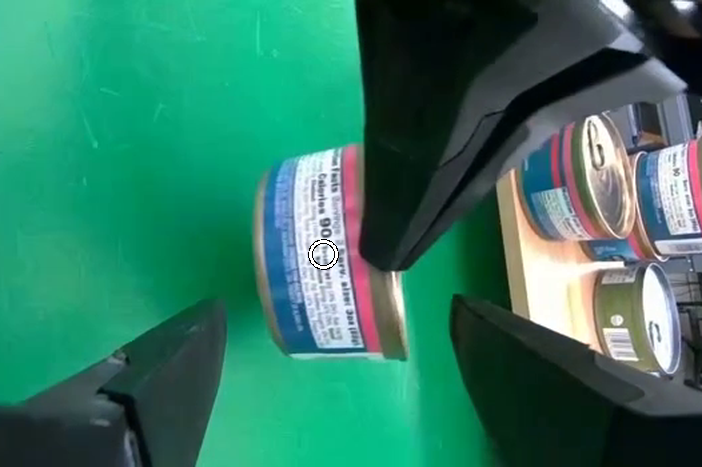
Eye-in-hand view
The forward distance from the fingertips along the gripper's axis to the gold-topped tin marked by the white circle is 2.6 cm.
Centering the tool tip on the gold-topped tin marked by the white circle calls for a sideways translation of 0.4 cm to the left.
